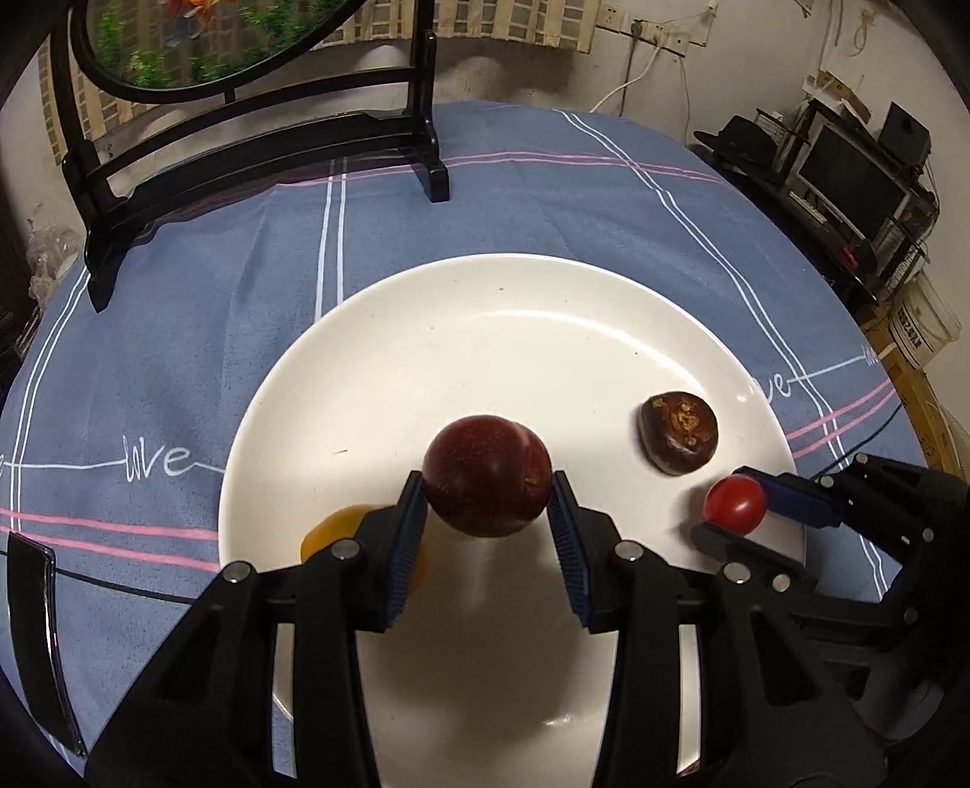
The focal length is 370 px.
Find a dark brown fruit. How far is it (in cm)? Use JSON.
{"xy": [486, 474], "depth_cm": 9.7}
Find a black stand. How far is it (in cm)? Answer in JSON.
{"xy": [193, 187], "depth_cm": 22.7}
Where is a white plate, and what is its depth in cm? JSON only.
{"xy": [486, 688], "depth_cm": 10.7}
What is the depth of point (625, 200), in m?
0.296
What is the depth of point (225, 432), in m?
0.153
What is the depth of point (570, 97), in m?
0.795
